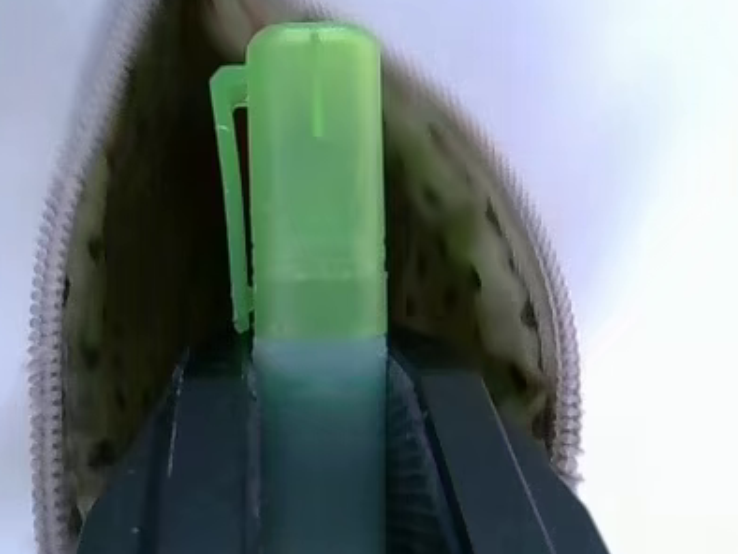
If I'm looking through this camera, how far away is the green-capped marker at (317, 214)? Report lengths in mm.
approx. 84 millimeters
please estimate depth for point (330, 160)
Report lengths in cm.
approx. 8.5 centimeters
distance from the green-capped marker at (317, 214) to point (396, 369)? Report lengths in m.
approx. 0.019 meters
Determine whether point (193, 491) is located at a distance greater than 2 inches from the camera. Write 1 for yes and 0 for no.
1
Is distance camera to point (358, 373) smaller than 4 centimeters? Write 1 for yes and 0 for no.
0
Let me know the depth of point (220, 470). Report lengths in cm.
approx. 6.2 centimeters
